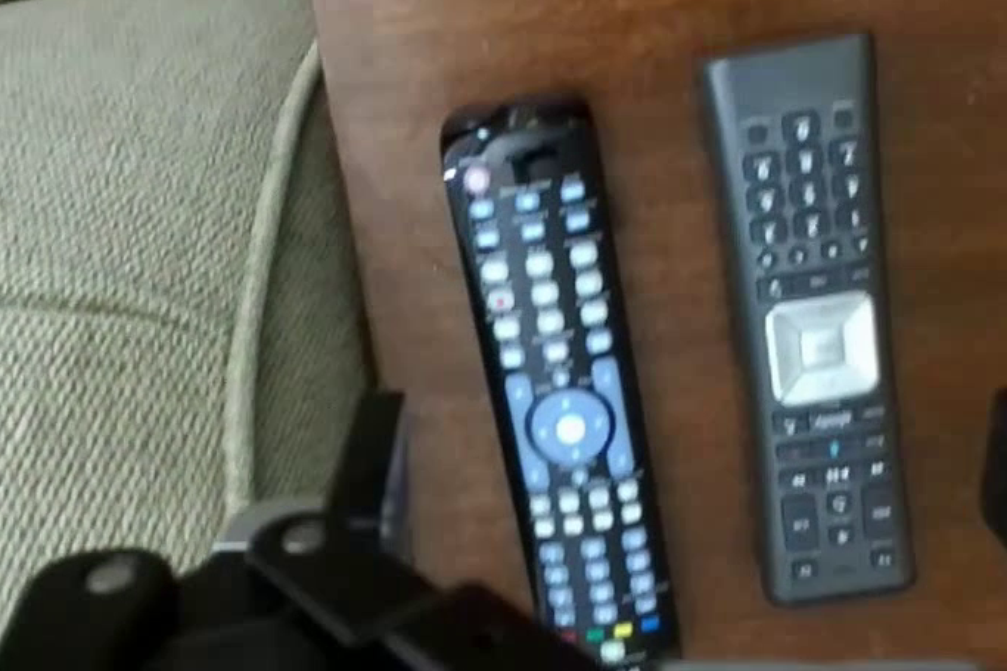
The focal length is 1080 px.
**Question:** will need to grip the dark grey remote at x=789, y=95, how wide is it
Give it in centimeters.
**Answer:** approximately 4.6 cm

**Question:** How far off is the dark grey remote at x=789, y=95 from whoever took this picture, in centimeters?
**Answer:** approximately 32.0 cm

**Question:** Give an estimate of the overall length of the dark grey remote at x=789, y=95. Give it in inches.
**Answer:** approximately 7.3 in

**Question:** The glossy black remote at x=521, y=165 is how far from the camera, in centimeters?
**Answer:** approximately 32.8 cm

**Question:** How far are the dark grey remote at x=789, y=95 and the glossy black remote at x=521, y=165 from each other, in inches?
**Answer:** approximately 3.2 in

